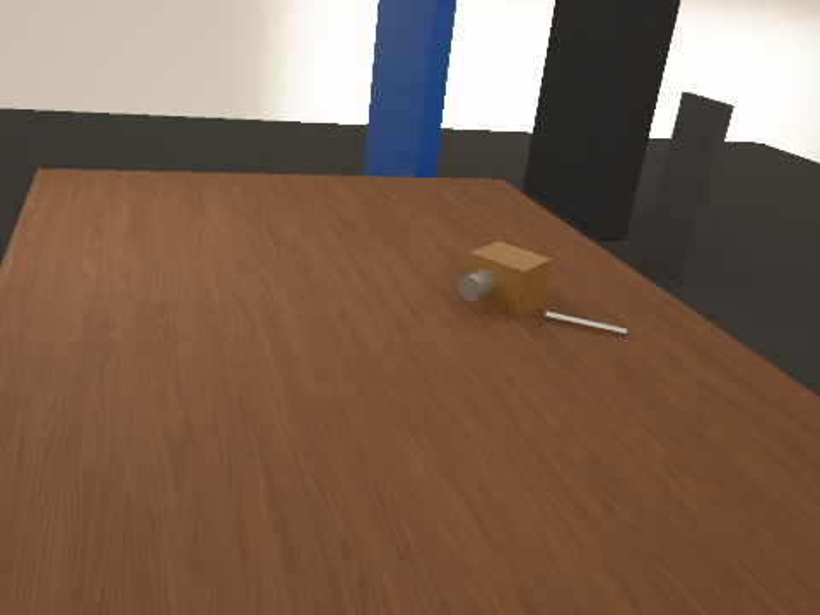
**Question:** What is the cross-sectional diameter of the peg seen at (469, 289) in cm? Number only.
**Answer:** 2.6

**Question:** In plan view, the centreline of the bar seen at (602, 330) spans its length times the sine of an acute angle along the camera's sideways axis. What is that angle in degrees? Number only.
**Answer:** 76

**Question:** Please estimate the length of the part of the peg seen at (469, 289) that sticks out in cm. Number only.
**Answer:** 2.8

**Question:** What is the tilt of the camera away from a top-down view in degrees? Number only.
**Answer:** 66

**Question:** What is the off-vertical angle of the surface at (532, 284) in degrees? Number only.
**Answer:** 0

